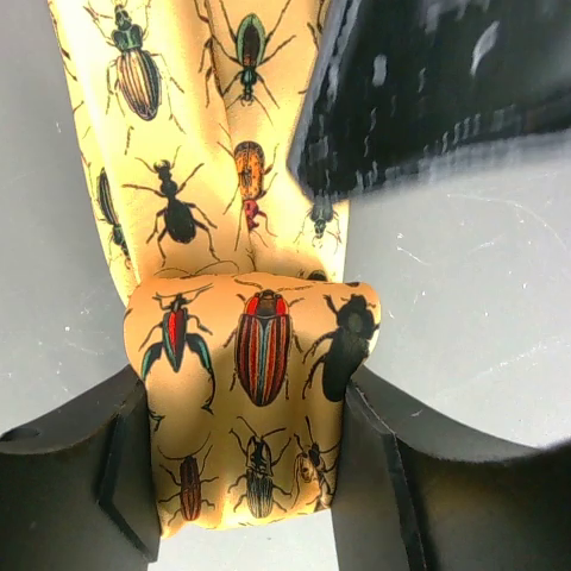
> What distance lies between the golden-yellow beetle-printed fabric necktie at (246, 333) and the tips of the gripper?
51 mm.
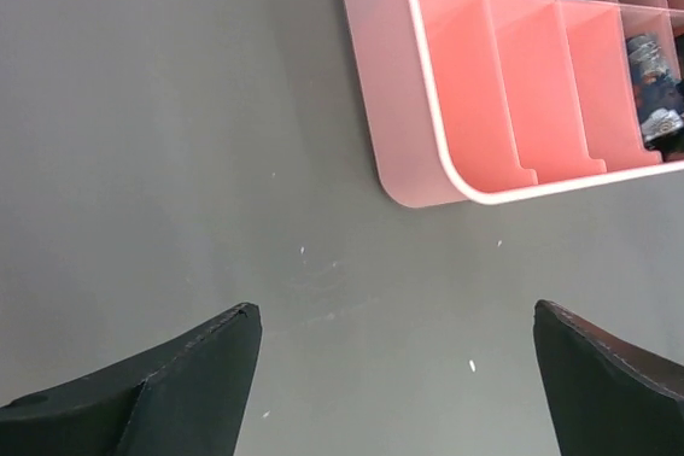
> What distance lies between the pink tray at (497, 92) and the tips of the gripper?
172 mm.
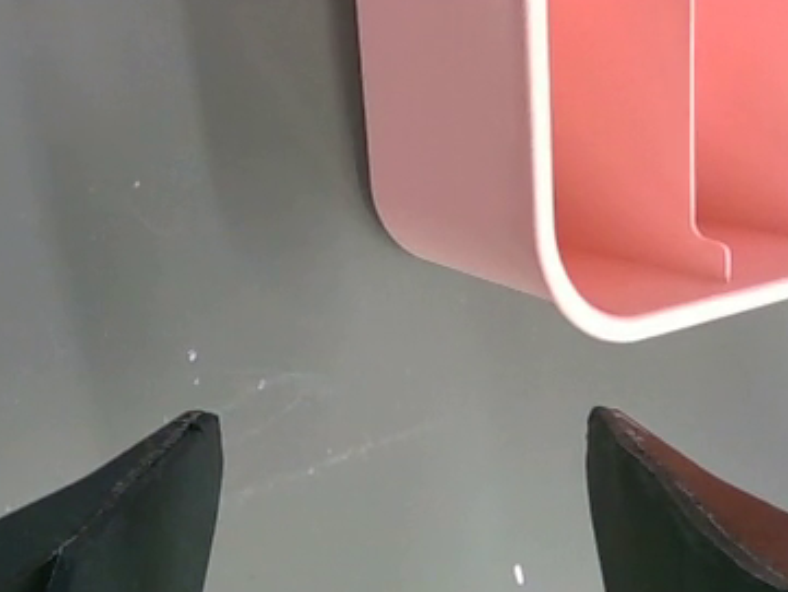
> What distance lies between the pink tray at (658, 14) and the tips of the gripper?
127 mm.
